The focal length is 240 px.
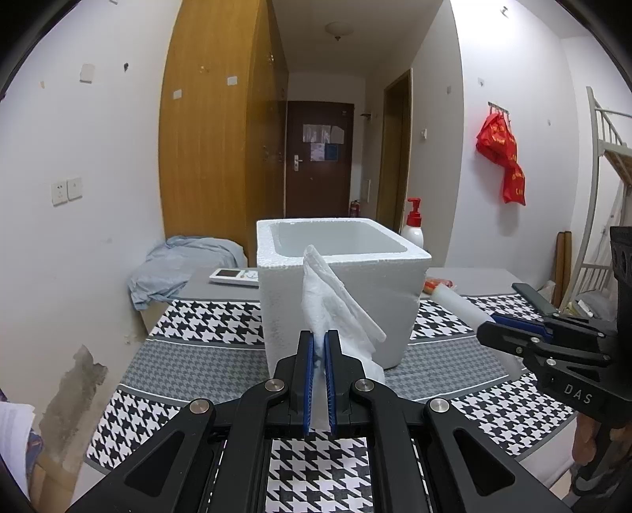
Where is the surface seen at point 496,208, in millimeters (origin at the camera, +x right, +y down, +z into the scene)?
(1208, -449, 1269)

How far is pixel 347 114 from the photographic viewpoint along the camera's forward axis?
125.69 inches

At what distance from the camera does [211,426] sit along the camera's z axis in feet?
0.20

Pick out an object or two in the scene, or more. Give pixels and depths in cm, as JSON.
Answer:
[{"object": "folded white tissue", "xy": [328, 304], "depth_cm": 13.8}, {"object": "houndstooth tablecloth", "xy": [198, 379], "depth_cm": 26.6}, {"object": "remote control", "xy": [233, 276], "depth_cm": 49.4}, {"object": "white foam box", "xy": [382, 293], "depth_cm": 23.6}, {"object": "tube", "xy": [458, 304], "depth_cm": 16.2}]

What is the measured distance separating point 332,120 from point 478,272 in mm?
3570

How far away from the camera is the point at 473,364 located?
0.29m

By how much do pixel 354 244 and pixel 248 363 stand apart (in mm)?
235

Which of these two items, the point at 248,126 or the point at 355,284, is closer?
the point at 355,284

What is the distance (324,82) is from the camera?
9.641ft

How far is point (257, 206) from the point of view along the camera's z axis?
1.68m

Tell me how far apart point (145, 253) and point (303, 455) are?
140.6 centimetres

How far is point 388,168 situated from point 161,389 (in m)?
2.92

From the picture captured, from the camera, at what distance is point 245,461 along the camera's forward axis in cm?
4.6

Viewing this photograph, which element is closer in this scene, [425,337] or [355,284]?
[355,284]

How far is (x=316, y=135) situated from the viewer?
10.942ft

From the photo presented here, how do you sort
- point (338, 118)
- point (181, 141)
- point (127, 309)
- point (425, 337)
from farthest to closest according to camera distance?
1. point (338, 118)
2. point (181, 141)
3. point (127, 309)
4. point (425, 337)

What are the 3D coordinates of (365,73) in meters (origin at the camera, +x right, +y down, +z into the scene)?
(0.727, -3.083, 2.721)

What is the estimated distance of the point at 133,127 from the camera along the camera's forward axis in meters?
0.82
